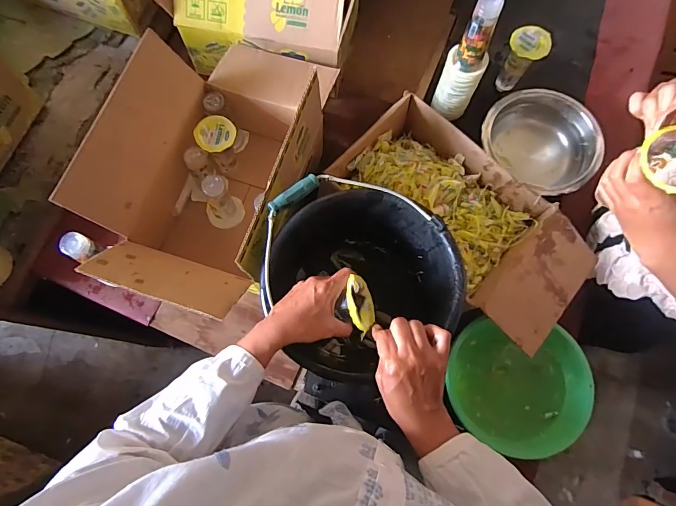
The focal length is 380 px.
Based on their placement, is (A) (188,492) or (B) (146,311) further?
(B) (146,311)

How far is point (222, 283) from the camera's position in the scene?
0.58 m

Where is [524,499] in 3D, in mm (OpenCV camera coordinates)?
(190, 255, 393)

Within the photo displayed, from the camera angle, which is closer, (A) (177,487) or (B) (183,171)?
(A) (177,487)

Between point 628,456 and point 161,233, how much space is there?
163.9 centimetres

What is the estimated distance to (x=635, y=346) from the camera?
885 millimetres

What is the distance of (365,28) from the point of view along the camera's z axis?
0.92 metres

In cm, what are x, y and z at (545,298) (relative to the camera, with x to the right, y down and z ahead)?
(34.0, 7.7, 65.6)

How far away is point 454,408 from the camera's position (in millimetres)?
651

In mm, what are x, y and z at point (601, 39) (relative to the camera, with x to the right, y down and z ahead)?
(588, -475, 933)

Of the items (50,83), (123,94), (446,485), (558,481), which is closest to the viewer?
(446,485)

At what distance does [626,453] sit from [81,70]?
1.97m

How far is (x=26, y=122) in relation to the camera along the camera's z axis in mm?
762

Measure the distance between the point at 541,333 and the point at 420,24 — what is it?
29.21 inches

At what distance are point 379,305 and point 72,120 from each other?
75.8cm

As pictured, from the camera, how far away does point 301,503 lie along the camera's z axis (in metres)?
0.25

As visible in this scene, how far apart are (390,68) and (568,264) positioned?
569mm

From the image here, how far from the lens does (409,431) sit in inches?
16.73

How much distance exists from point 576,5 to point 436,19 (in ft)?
1.14

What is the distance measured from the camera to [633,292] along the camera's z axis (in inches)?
25.21

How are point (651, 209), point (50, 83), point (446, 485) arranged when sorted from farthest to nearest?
point (50, 83), point (651, 209), point (446, 485)

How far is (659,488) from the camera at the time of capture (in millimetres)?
1254

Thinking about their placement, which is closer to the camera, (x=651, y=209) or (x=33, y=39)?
(x=651, y=209)
